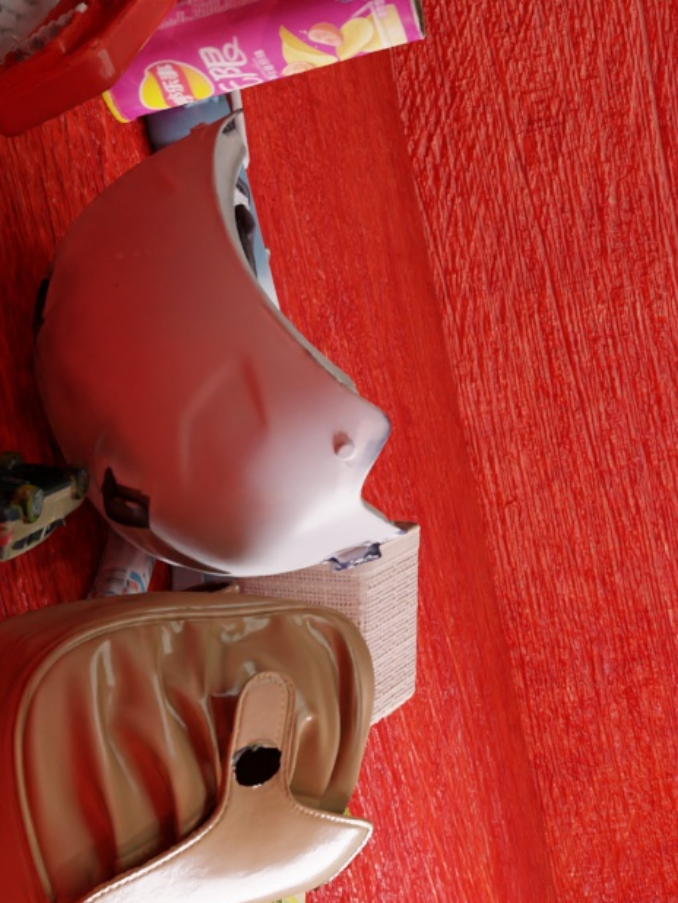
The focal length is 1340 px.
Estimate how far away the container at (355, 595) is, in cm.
80.6
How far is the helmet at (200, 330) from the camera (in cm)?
69.2
